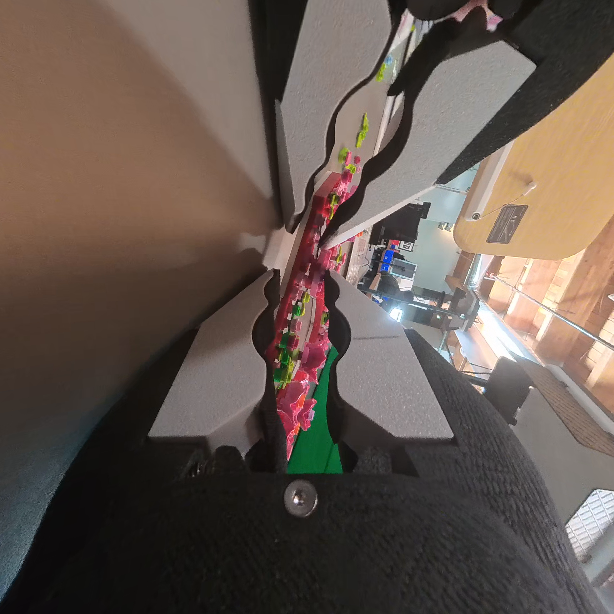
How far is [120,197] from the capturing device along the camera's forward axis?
0.062 m

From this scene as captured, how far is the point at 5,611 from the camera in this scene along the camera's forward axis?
0.042 metres

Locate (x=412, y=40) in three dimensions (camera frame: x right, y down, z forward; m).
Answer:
(0.139, -0.354, 0.374)

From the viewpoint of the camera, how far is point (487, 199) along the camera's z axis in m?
0.450

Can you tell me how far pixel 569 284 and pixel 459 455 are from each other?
5.060 m

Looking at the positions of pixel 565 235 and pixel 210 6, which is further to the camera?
pixel 565 235

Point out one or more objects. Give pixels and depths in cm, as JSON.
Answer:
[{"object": "plate", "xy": [294, 345], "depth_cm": 13.7}, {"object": "wooden tabletop", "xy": [553, 178], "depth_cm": 44.4}]

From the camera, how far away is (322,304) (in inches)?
6.31

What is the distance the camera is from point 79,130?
0.051 m

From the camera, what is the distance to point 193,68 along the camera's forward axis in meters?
0.070

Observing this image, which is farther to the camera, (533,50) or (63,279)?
(533,50)

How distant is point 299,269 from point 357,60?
0.269 feet

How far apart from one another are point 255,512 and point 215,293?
3.01 inches

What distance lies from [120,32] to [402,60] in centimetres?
42.9

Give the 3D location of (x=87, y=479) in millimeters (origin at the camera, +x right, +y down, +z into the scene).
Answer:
(-43, 34, 57)

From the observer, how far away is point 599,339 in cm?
279.8

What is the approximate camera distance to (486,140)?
9.5 cm

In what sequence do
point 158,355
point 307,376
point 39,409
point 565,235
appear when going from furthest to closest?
point 565,235, point 307,376, point 158,355, point 39,409
